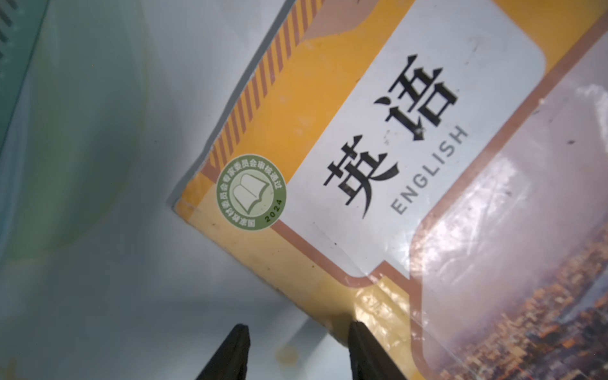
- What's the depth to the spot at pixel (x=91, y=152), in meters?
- 0.099 m
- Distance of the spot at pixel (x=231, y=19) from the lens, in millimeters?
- 85 mm
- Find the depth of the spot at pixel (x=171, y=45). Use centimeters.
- 8.9 cm
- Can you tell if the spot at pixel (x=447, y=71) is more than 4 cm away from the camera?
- Yes
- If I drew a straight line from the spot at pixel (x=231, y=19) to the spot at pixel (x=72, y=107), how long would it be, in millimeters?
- 79 mm
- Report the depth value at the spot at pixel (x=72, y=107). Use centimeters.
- 9.4 cm
